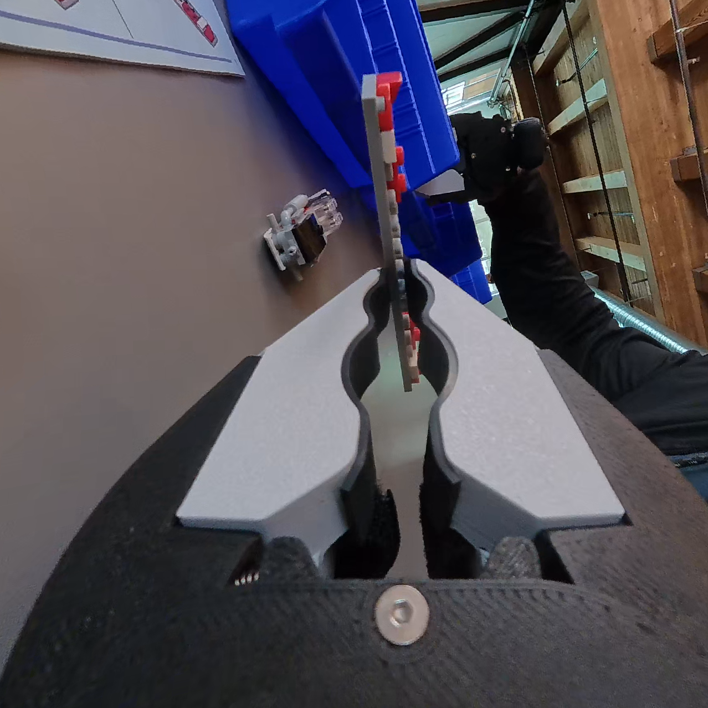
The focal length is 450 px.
From the look of it, the small grey sub-assembly located at (302, 228) is 0.194m from the camera.
The z-distance from the camera to the brown table located at (41, 214) is 0.104m.
Of the long grey plate located at (382, 196) and the spot at pixel (487, 450), the camera is farther from the long grey plate located at (382, 196).
The range from the camera to the spot at pixel (30, 435) is 0.092m.
From the look of it, the spot at pixel (167, 222) is 0.144m from the camera.
The distance between the camera and the spot at pixel (157, 667) comes out to 0.052m.
The image puts the spot at pixel (500, 518) at a depth of 0.066m.
Between the small grey sub-assembly located at (302, 228) and the spot at pixel (30, 435), the distance is 0.129m.
